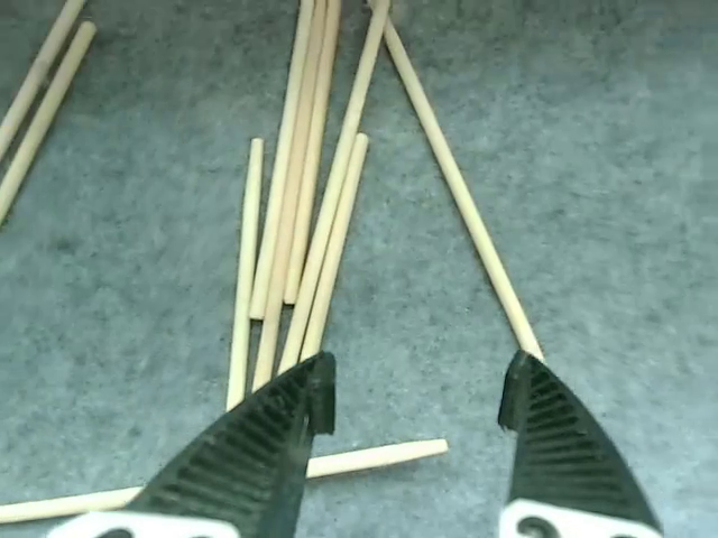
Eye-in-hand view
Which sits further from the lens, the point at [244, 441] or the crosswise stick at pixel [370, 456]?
The crosswise stick at pixel [370, 456]
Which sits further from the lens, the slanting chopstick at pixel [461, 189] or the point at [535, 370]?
The slanting chopstick at pixel [461, 189]
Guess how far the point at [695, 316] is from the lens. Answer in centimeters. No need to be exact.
19 centimeters
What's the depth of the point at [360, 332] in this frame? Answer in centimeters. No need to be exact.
21 centimeters
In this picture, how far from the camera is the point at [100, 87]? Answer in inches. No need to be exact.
10 inches
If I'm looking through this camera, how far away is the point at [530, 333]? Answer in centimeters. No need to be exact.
20 centimeters
